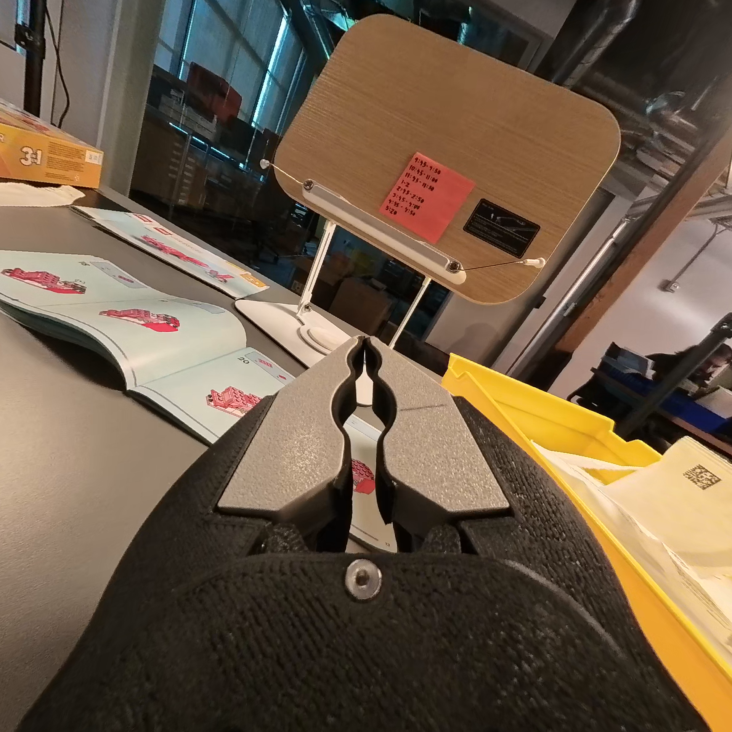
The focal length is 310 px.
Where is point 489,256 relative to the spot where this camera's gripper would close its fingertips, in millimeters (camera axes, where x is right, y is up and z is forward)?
(133, 105, 178)

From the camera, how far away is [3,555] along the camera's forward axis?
109 millimetres

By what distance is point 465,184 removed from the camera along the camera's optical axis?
338 mm

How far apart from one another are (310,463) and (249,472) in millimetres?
14

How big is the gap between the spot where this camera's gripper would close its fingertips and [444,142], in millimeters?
315

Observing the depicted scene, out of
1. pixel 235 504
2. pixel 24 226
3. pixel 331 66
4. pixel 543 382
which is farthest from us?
pixel 543 382

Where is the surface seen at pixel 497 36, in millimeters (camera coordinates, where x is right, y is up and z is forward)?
(1181, 2955, 2754)

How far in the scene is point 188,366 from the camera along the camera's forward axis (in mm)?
243

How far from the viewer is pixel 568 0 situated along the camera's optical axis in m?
1.918

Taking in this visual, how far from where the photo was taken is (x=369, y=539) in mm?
187

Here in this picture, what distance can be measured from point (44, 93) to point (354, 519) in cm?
397.0

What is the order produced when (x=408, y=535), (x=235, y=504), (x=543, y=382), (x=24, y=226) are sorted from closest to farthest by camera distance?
(x=235, y=504)
(x=408, y=535)
(x=24, y=226)
(x=543, y=382)

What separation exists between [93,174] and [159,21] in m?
3.457

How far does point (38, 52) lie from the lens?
24.85 inches

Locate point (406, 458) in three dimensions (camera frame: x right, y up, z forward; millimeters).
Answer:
(10, -23, 76)

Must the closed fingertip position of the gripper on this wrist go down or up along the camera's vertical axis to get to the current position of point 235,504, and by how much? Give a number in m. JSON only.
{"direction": "down", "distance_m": 0.043}

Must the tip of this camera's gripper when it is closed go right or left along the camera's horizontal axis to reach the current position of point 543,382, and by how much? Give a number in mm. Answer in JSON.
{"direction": "right", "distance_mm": 1543}

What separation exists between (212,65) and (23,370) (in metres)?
5.095

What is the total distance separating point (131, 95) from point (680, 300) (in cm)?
634.9

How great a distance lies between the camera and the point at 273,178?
12.406ft

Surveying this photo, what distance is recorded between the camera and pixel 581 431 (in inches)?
12.76

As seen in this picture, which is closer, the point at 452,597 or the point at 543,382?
the point at 452,597

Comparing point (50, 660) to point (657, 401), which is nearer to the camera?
point (50, 660)

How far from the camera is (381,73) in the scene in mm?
357

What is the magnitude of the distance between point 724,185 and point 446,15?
8.986 feet

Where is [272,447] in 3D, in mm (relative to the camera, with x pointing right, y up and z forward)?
(-24, -21, 79)

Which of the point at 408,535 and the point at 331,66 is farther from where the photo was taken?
the point at 331,66
